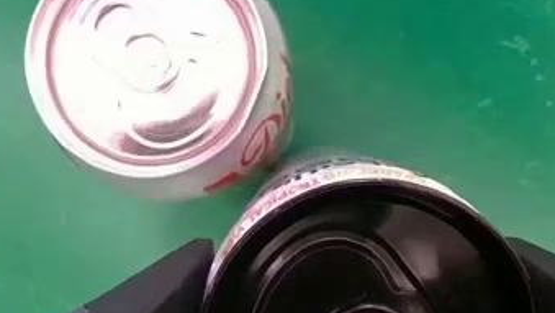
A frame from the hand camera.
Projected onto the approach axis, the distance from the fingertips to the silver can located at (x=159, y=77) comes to 2.4 centimeters.
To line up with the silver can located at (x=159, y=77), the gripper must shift left.
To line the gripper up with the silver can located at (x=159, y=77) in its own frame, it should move 4.6 centimeters left and 3.5 centimeters up.
